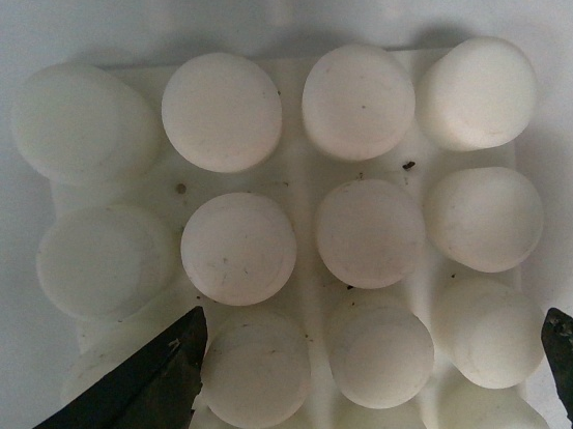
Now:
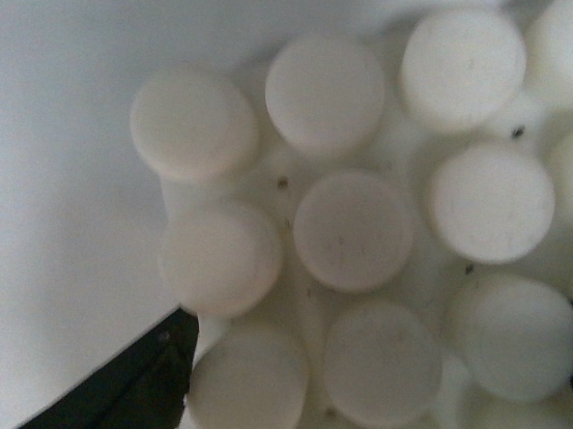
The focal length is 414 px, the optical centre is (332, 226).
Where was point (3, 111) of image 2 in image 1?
out of view
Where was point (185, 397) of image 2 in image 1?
on the gripper
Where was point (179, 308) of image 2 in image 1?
on the gripper
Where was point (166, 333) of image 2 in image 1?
on the gripper
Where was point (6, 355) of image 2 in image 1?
out of view
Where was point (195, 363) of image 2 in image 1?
on the gripper
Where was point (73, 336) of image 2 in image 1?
out of view
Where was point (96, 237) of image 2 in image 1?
out of view
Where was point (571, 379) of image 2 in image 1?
on the gripper
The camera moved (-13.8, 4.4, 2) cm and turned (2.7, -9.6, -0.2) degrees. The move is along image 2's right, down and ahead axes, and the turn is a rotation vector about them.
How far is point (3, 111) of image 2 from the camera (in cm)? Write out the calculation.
Match in image 1: out of view, so can't triangulate
Estimated depth ≈ 11.5 cm
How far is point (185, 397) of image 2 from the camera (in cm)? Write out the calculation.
Match in image 1: it moves with the camera, so can't triangulate
Estimated depth ≈ 8.9 cm
